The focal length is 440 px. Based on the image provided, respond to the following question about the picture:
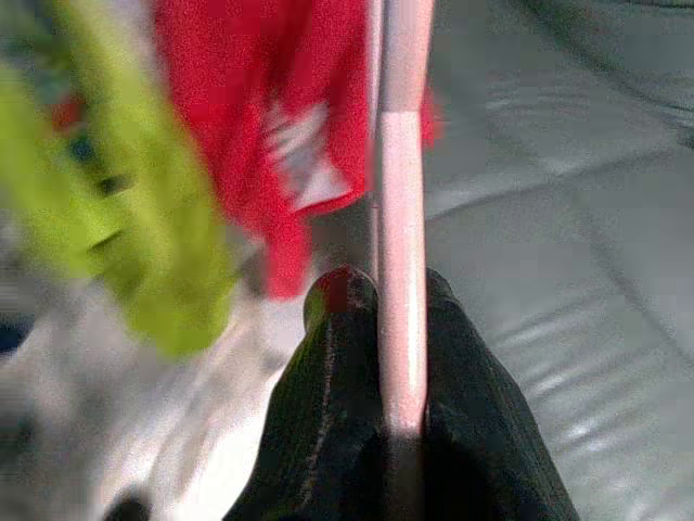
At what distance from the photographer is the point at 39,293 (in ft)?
3.023

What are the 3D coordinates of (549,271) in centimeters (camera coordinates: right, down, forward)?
(22.7, 1.6, 48.2)

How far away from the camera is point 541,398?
1.363ft

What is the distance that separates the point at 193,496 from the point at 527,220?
664 mm

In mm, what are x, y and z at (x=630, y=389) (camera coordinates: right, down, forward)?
(274, 126, 414)

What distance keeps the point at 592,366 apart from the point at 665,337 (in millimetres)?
105

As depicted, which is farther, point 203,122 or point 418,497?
point 203,122

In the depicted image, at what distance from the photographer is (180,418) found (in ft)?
2.558

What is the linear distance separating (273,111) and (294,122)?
22mm

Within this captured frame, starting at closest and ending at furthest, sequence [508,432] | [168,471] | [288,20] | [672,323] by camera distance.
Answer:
[508,432] < [288,20] < [672,323] < [168,471]

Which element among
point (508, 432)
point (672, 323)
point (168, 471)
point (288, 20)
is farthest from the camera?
point (168, 471)

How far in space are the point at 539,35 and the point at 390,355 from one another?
96.6 cm

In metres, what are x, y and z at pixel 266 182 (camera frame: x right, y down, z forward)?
(-0.086, -0.080, 0.468)

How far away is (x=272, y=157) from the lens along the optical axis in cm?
44.6

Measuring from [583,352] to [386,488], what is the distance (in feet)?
1.453

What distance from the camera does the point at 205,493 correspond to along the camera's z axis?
70.8 centimetres

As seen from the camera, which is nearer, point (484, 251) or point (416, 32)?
point (416, 32)

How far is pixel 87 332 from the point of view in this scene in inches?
34.46

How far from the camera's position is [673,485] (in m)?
0.370

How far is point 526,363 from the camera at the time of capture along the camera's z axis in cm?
43.0

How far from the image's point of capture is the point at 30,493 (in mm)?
741

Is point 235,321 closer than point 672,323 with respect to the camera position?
No
